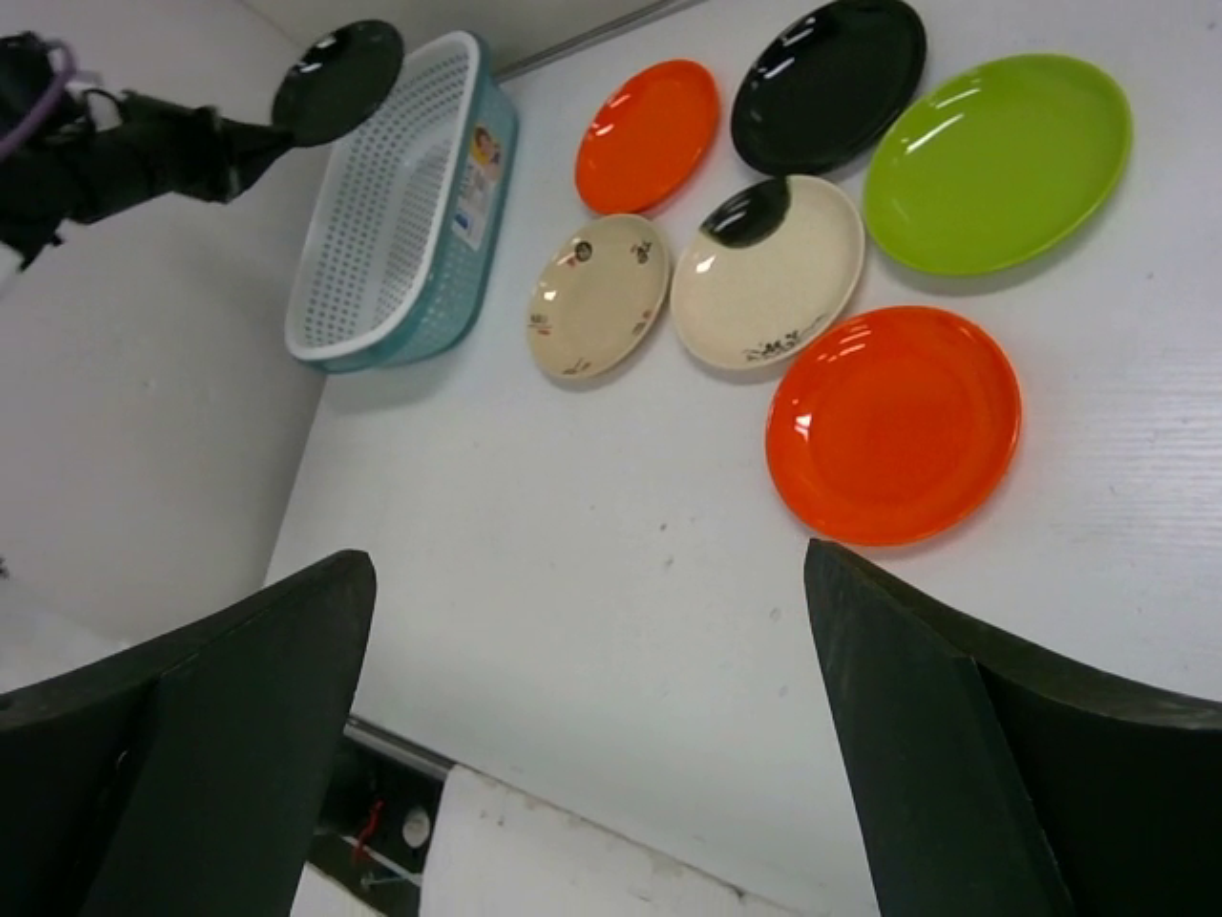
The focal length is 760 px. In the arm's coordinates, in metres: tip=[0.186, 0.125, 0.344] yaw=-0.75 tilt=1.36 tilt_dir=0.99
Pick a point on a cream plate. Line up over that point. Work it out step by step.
Cream plate: at (770, 268)
Where the gripper would land: (982, 706)
Gap right in the picture ≈ -0.080 m
Gap up in the picture ≈ 0.308 m
Picture right, in the arm's axes = (cos(yaw), sin(yaw)) = (cos(-0.75), sin(-0.75)) = (0.732, -0.682)
Picture up, in the arm's axes = (-sin(yaw), cos(yaw)) = (0.682, 0.732)
Move = gap right × picture right + gap up × picture up = -0.080 × (0.732, -0.682) + 0.308 × (0.682, 0.732) = (0.151, 0.280) m
Goal = tip + move = (0.186, 0.125) + (0.151, 0.280) = (0.337, 0.405) m
Length of the move = √(0.151² + 0.280²) = 0.318 m
Lined up before the move (within 0.02 m)? 0.318 ≥ 0.02, so no
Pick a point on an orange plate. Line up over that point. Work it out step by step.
Orange plate: at (898, 411)
Where the gripper would land: (982, 706)
Gap right in the picture ≈ -0.012 m
Gap up in the picture ≈ 0.170 m
Picture right, in the arm's axes = (cos(yaw), sin(yaw)) = (cos(-0.75), sin(-0.75)) = (0.732, -0.682)
Picture up, in the arm's axes = (-sin(yaw), cos(yaw)) = (0.682, 0.732)
Move = gap right × picture right + gap up × picture up = -0.012 × (0.732, -0.682) + 0.170 × (0.682, 0.732) = (0.107, 0.133) m
Goal = tip + move = (0.186, 0.125) + (0.107, 0.133) = (0.293, 0.258) m
Length of the move = √(0.107² + 0.133²) = 0.171 m
Lined up before the move (within 0.02 m)? 0.171 ≥ 0.02, so no
